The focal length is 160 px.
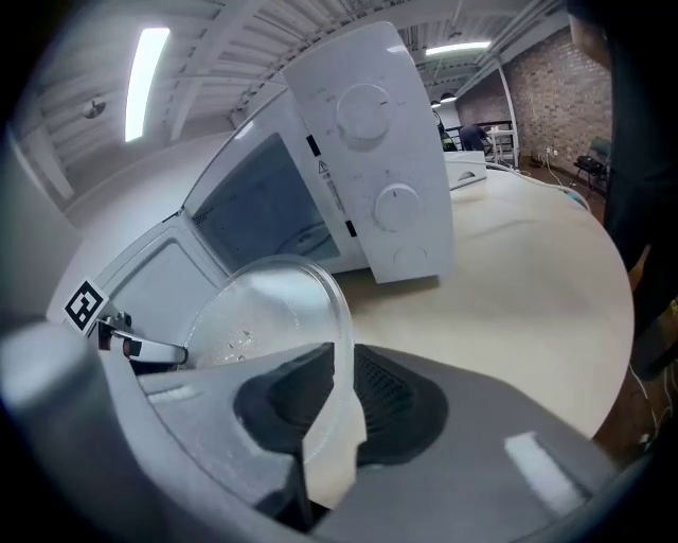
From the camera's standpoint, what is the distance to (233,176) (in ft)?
0.609

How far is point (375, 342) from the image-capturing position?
0.152 m

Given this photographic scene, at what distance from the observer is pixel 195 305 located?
254 millimetres

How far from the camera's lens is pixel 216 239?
11.87 inches

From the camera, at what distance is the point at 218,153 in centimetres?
15.1

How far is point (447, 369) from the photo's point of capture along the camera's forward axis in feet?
0.219

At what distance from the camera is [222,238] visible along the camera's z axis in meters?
0.310

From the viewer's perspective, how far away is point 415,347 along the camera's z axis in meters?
0.132

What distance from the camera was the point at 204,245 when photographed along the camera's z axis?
11.07 inches
